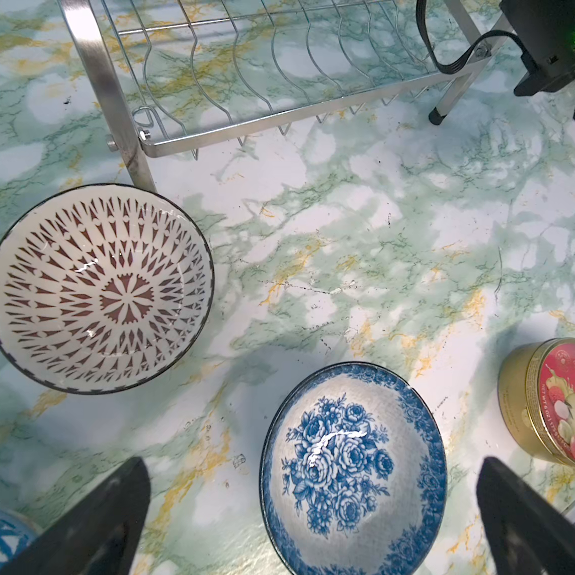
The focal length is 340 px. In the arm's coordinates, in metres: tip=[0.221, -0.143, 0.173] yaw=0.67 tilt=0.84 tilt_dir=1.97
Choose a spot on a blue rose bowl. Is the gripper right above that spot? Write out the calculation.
Blue rose bowl: pixel (352, 462)
Going straight down, the gripper lands at: (243, 434)
Gap right in the picture ≈ 0.080 m
Gap up in the picture ≈ -0.019 m
Picture right, in the arm's axes = (cos(yaw), sin(yaw)) = (cos(0.67), sin(0.67)) = (0.784, 0.621)
Picture up, in the arm's axes = (-sin(yaw), cos(yaw)) = (-0.621, 0.784)
Move = gap right * picture right + gap up * picture up = 0.080 * (0.784, 0.621) + (-0.019) * (-0.621, 0.784) = (0.075, 0.035) m
Goal = tip + move = (0.221, -0.143) + (0.075, 0.035) = (0.296, -0.108) m
Length of the move = sqrt(0.075^2 + 0.035^2) = 0.083 m
Lined up (within 0.02 m)? 0.083 >= 0.02, so no
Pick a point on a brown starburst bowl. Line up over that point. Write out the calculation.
Brown starburst bowl: pixel (97, 296)
Going straight down, the gripper lands at: (243, 434)
Gap right in the picture ≈ -0.104 m
Gap up in the picture ≈ 0.085 m
Picture right, in the arm's axes = (cos(yaw), sin(yaw)) = (cos(0.67), sin(0.67)) = (0.784, 0.621)
Picture up, in the arm's axes = (-sin(yaw), cos(yaw)) = (-0.621, 0.784)
Move = gap right * picture right + gap up * picture up = -0.104 * (0.784, 0.621) + 0.085 * (-0.621, 0.784) = (-0.134, 0.002) m
Goal = tip + move = (0.221, -0.143) + (-0.134, 0.002) = (0.087, -0.141) m
Length of the move = sqrt((-0.134)^2 + 0.002^2) = 0.134 m
Already lined up (within 0.02 m)? 0.134 >= 0.02, so no
